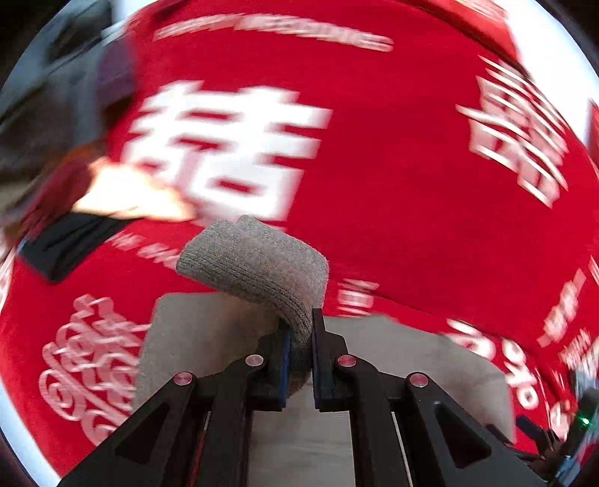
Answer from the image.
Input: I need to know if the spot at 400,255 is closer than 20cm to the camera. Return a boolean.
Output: False
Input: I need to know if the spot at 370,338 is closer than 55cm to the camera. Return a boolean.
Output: True
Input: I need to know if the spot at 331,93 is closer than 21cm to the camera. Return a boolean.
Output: False
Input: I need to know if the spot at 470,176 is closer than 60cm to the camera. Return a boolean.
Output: True
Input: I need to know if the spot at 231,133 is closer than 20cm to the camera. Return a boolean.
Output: False
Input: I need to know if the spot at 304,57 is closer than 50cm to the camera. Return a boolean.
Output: True
